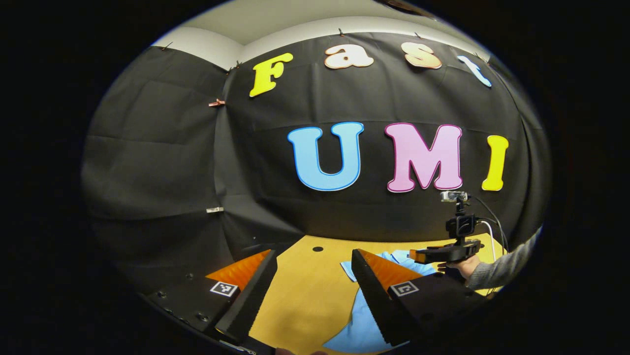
Operator: Tell me how far into the scene point (331, 144) sits, measured from the camera. [cm] Round it. Return JSON.
Robot: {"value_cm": 63}
Operator: Please tell me whether point (252, 160) or point (375, 93) is farther from the camera. Return JSON.
Robot: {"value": "point (252, 160)"}
Operator: Point (304, 132) — depth in cm? Round it. Return JSON.
Robot: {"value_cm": 66}
Operator: Guess how far point (376, 137) is from the lens. [cm] Round it. Return JSON.
Robot: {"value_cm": 56}
